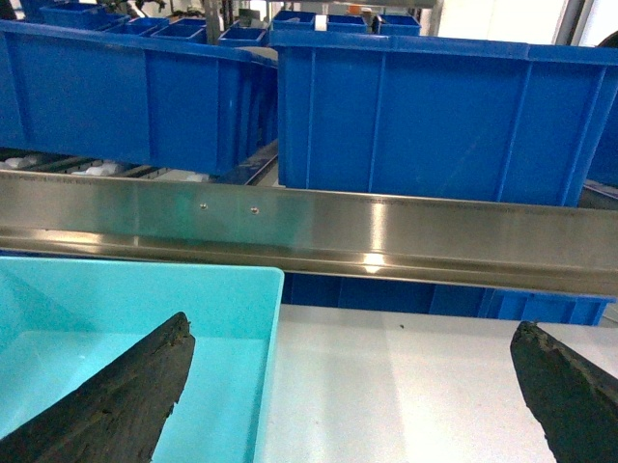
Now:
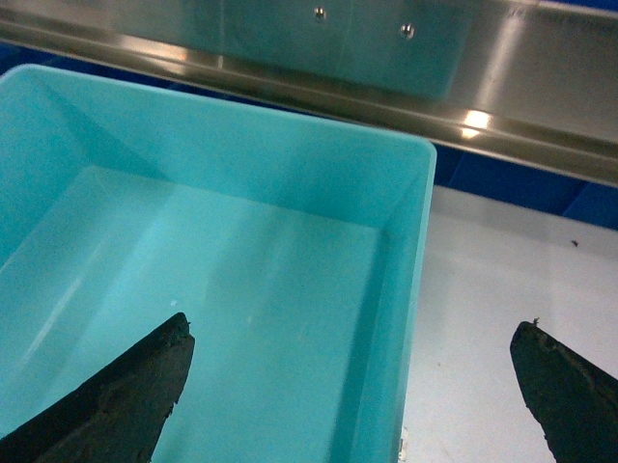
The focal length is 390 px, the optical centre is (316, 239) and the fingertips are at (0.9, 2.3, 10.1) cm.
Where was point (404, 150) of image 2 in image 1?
[263, 276]
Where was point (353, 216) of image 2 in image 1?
[243, 333]
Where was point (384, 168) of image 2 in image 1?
[256, 291]
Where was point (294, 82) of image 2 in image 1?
[191, 248]
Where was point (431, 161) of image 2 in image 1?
[280, 279]
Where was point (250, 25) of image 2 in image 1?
[157, 216]
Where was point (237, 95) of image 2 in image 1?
[150, 260]
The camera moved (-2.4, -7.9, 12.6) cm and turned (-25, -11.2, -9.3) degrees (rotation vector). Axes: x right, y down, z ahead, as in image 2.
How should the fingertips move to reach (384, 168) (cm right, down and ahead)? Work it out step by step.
In image 1: (256, 291)
Lens distortion: small
With the camera's turn undone = (256, 291) rotated by (25, 11.2, 9.3) degrees = (339, 113)
Disparity in y = 113 − 168 = -55 px
Pixels from centre = 113 − 239 = -126 px
Depth = (focal length × move down − pixels from centre × move ahead) / disparity = (390 × (-7.9) − (-126) × 12.6) / (-55) = (-3081 − (-1587.6)) / (-55) = -1493.4 / (-55) = 27.2 cm
Right of the camera = (x − centre x) × depth / focal length = (384 − 316) × 27.2 / 390 = 4.7 cm
Down from the camera = (y − centre y) × depth / focal length = (168 − 239) × 27.2 / 390 = -5.0 cm
Offset = (right, down, depth) − fingertips = (4.7, -5.0, 27.2) − (0.9, 2.3, 10.1) = (3.8, -7.3, 17.1) cm
Would closing now pinch that exact spot? no
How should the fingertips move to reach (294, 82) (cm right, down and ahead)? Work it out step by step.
In image 1: (191, 248)
Lens distortion: small
With the camera's turn undone = (191, 248) rotated by (25, 11.2, 9.3) degrees = (278, 56)
Disparity in y = 56 − 82 = -26 px
Pixels from centre = 56 − 239 = -183 px
Depth = (focal length × move down − pixels from centre × move ahead) / disparity = (390 × (-7.9) − (-183) × 12.6) / (-26) = (-3081 − (-2305.8)) / (-26) = -775.2 / (-26) = 29.8 cm
Right of the camera = (x − centre x) × depth / focal length = (294 − 316) × 29.8 / 390 = -1.7 cm
Down from the camera = (y − centre y) × depth / focal length = (82 − 239) × 29.8 / 390 = -12.0 cm
Offset = (right, down, depth) − fingertips = (-1.7, -12.0, 29.8) − (0.9, 2.3, 10.1) = (-2.6, -14.3, 19.7) cm
Would closing now pinch that exact spot? no
